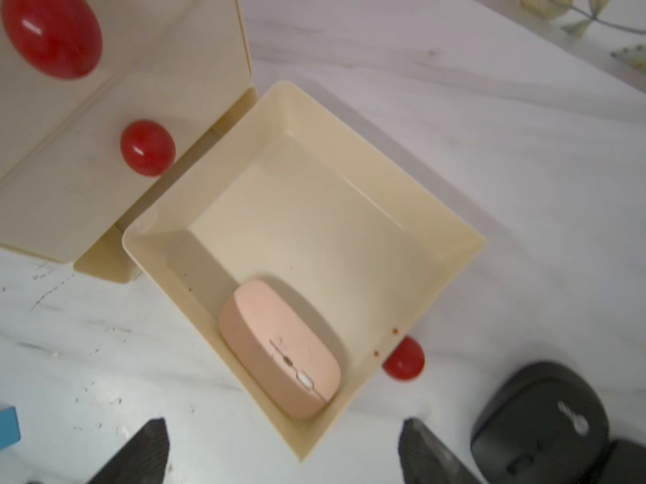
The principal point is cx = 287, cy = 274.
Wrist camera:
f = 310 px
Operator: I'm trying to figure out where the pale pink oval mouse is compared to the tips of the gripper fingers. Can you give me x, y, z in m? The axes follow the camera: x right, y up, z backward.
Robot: (-0.003, -0.009, -0.141)
